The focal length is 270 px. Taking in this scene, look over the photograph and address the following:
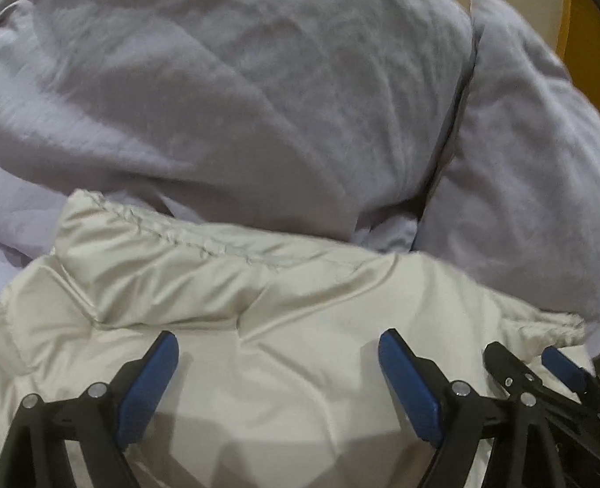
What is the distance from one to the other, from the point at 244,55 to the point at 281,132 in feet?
0.164

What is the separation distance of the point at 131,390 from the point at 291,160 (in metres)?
0.141

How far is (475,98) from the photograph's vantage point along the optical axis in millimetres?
172

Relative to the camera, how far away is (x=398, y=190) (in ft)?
0.674

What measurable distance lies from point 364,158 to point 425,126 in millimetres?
68

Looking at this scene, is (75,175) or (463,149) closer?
(75,175)

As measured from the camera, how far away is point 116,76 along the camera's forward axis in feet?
0.385

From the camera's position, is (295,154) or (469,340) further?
(295,154)

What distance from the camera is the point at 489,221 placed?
192 mm

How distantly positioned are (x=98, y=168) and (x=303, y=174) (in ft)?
0.485

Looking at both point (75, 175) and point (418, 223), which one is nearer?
point (75, 175)

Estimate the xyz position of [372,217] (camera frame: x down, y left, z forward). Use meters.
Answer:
(-0.022, -0.060, 0.217)

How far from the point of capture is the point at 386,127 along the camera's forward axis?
166 mm

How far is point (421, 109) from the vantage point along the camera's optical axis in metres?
0.171

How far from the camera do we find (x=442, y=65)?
15.2cm

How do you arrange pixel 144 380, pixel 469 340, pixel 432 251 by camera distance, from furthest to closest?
1. pixel 432 251
2. pixel 469 340
3. pixel 144 380

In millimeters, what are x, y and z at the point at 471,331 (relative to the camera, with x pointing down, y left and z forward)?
(43, -89, 114)

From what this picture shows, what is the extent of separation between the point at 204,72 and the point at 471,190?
0.221m

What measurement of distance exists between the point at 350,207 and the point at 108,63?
194 mm

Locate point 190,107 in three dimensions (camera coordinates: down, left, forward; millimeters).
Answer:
(-81, 61, 134)

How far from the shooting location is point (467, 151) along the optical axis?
0.192m

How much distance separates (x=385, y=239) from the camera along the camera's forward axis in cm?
23.4

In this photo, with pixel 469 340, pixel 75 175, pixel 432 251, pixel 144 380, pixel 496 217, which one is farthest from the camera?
pixel 432 251
